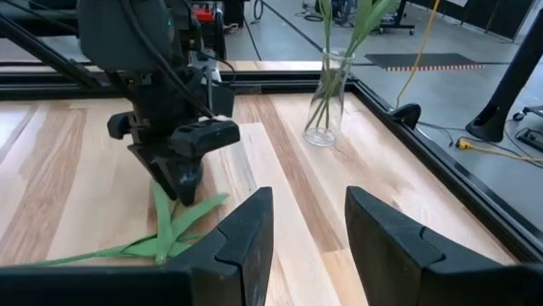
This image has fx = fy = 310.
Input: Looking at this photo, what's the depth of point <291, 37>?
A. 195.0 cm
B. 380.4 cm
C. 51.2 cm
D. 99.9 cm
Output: B
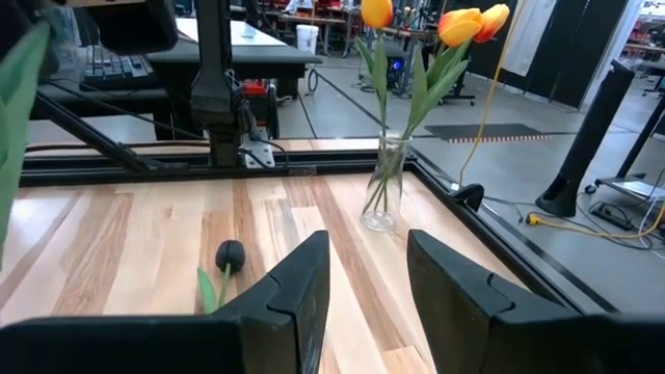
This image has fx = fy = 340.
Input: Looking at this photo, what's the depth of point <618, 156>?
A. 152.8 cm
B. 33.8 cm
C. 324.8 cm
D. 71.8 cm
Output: C
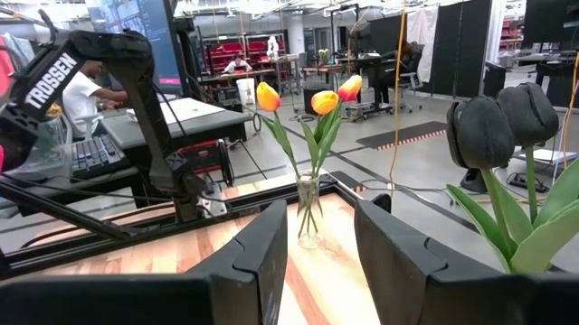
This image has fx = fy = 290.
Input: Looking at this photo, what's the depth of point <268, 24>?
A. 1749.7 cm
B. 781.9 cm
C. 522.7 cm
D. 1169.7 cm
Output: C
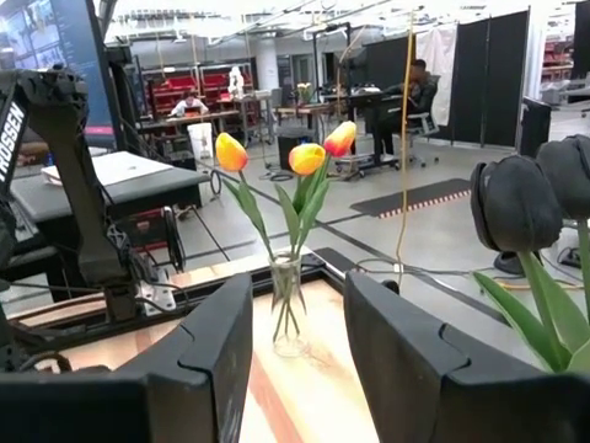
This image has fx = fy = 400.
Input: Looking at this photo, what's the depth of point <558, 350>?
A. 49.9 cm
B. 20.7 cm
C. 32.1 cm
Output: B
